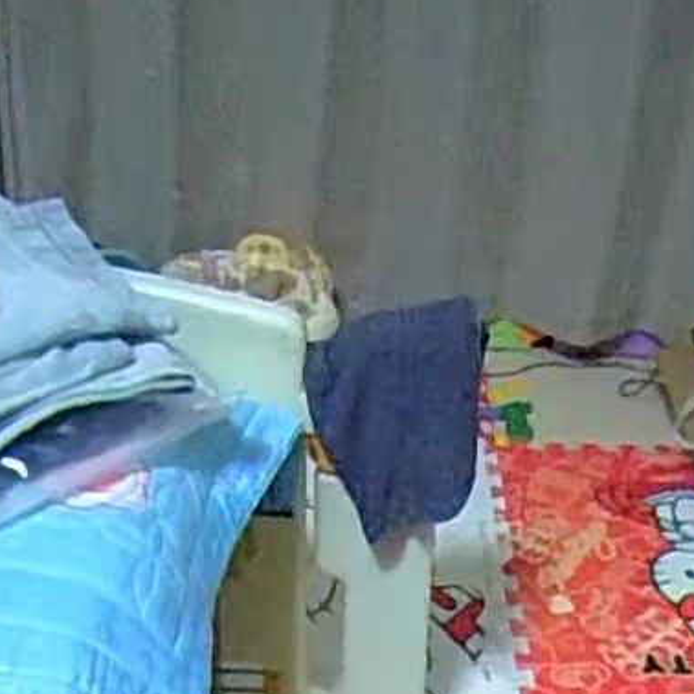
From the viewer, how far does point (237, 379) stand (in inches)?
38.27

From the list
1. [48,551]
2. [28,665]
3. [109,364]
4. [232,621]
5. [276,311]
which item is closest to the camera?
[28,665]

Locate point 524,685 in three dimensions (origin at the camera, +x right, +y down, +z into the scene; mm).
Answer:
(216, 413, 1337)

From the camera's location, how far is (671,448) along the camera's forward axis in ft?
6.048

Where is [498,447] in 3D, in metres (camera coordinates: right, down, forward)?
(0.255, 0.168, 1.866)

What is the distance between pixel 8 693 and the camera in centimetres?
61.4

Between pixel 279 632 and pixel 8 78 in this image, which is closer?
pixel 279 632

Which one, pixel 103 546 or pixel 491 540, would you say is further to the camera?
pixel 491 540

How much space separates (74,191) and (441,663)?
41.11 inches

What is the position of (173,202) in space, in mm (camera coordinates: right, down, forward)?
(-282, -234, 1858)

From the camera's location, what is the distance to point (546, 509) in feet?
5.489

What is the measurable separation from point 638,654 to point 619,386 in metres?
0.765

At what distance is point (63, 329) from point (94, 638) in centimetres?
23.8

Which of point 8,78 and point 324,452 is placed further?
point 8,78

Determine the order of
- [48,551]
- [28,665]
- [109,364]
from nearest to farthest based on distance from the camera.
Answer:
[28,665], [48,551], [109,364]

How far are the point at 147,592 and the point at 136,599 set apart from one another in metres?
0.013

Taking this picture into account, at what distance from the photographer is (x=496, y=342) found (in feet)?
7.487

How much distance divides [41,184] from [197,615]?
1324 millimetres

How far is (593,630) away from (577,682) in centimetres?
11.6

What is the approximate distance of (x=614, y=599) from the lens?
4.927 ft

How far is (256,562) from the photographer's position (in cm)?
109.6

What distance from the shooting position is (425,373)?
973 mm

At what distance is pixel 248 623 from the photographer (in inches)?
44.48
